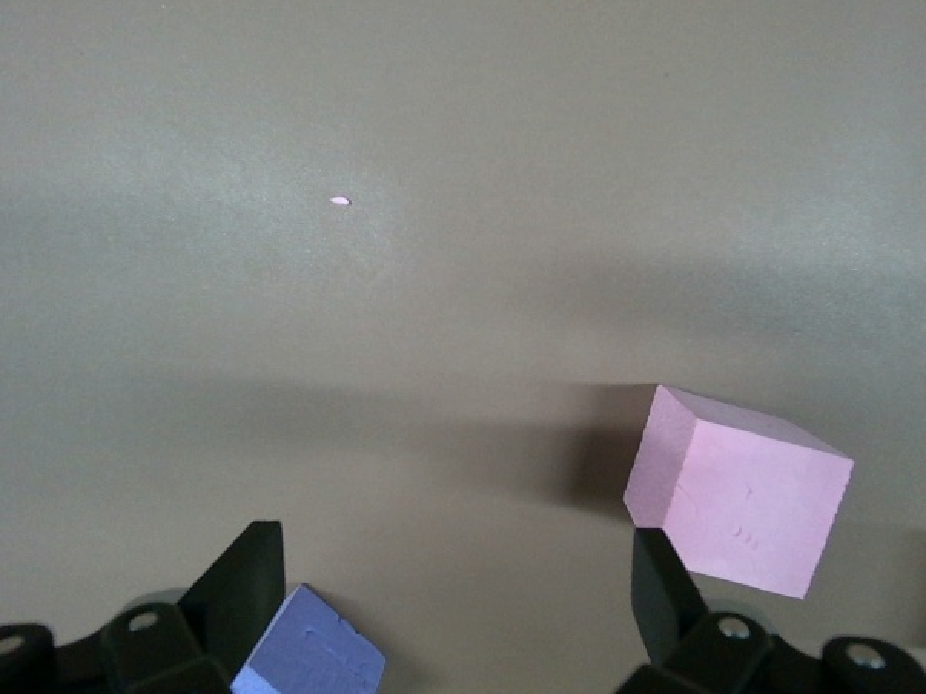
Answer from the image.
If columns are counted from the image's right edge, is the cube at (309,651)'s column number minus the pink block at (739,485)'s positive or negative?
Answer: Positive
Excluding the object nearer the right edge of the view, which one remains, the pink block at (739,485) or the cube at (309,651)?
Answer: The cube
Pushing a blind up over this picture from the bottom, which disappears first: the cube at (309,651) or the pink block at (739,485)?
Answer: The cube
In a y-up frame laid over the photo, is the y component of the offset vector from the cube at (309,651) toward the pink block at (739,485) positive or negative?
Answer: Positive
